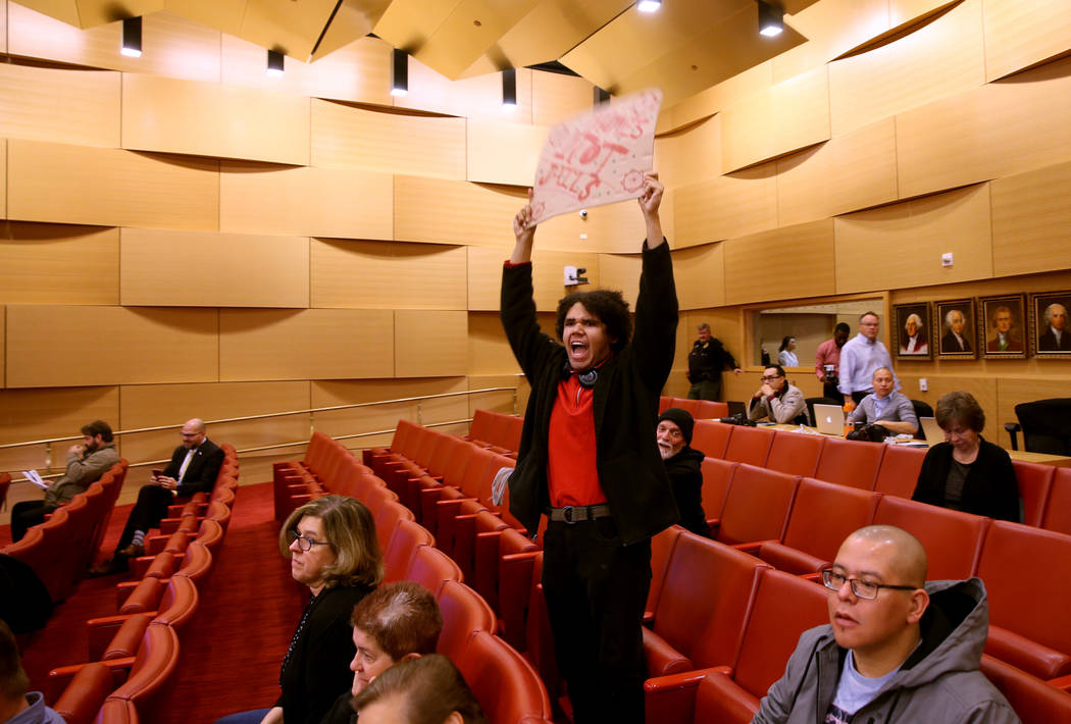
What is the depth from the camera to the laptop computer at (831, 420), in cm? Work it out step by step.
Edge pixels: (830, 404), (830, 435)
Actual size parallel to the image plane ≈ 19.5 cm
Size in the image = 435 − 404 = 31 px
Focal length ≈ 670 px
Depth = focal length × actual size / size in the image = 670 × 19.5 / 31 = 421.5 cm
